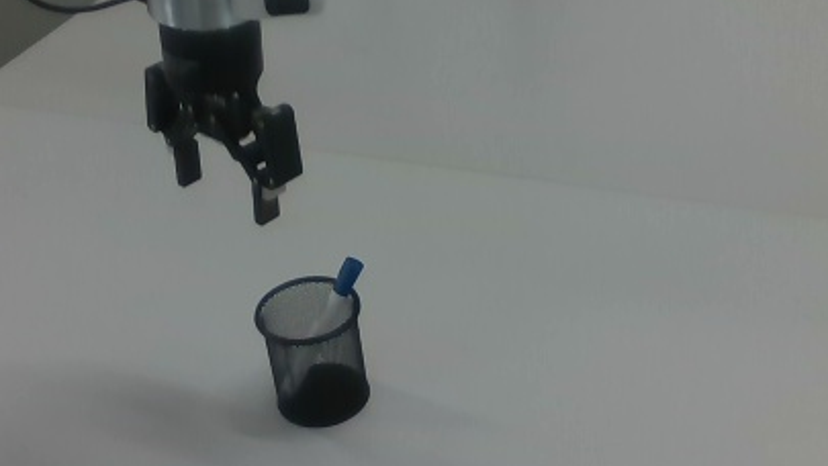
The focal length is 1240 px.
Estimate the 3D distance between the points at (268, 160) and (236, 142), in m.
0.033
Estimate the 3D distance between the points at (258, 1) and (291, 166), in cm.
13.1
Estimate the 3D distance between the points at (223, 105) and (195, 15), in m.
0.086
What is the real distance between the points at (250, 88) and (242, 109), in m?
0.016
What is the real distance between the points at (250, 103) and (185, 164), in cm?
11.2
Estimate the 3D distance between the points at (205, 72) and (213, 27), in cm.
3.3
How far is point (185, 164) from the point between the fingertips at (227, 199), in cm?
4.7
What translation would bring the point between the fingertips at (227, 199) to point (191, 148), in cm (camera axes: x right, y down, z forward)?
-3.1, -4.2, 1.0
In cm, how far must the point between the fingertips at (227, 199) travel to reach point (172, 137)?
6.6
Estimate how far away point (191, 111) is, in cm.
94.4
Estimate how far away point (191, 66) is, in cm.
89.4
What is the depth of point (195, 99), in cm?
94.7
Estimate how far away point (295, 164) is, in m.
0.928
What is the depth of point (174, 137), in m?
0.990
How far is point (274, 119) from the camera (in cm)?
90.3
